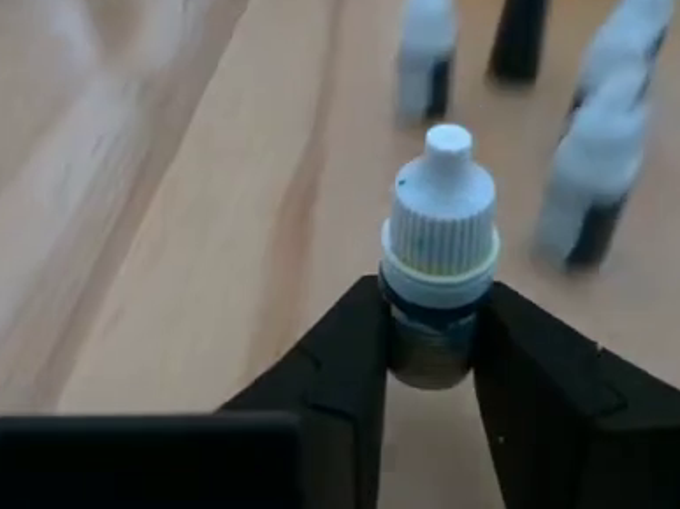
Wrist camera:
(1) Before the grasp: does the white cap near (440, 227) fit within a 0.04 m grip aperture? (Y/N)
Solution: Y.
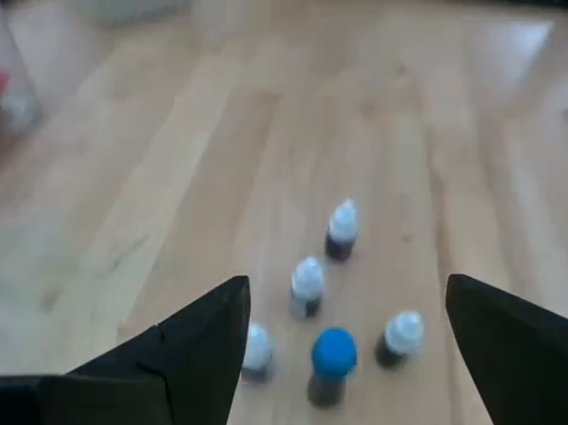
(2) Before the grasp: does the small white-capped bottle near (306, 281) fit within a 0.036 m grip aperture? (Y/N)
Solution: Y.
